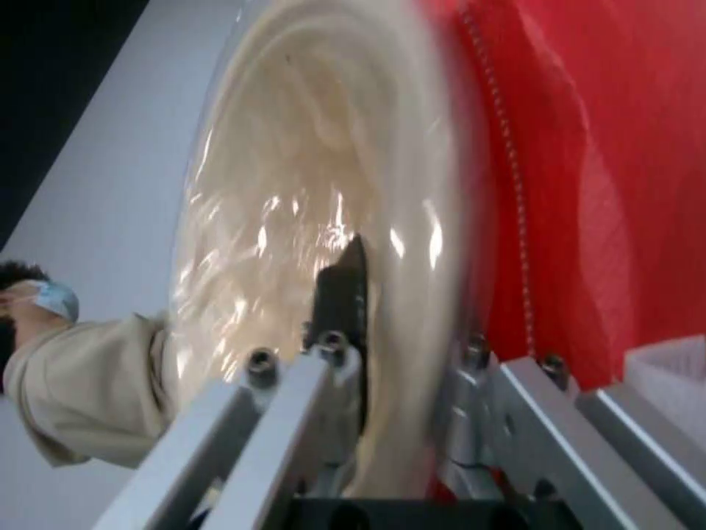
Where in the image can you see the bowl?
(317, 221)

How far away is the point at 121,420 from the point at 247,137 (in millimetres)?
685

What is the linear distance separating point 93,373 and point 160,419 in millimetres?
136

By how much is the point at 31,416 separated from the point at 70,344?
13.2 cm

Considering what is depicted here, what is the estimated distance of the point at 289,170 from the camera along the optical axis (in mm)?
187

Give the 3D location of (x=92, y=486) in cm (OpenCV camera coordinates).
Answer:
(-162.8, 103.3, 218.3)

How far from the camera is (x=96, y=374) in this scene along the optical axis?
65.5cm

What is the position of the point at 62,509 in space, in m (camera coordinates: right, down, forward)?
(-1.777, 1.115, 2.141)

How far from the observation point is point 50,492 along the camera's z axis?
2.15 meters

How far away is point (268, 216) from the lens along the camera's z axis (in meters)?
0.19

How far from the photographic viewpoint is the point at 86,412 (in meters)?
0.66

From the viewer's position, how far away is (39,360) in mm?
685

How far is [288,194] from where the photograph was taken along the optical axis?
187 mm

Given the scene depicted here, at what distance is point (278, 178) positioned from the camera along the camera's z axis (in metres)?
0.19
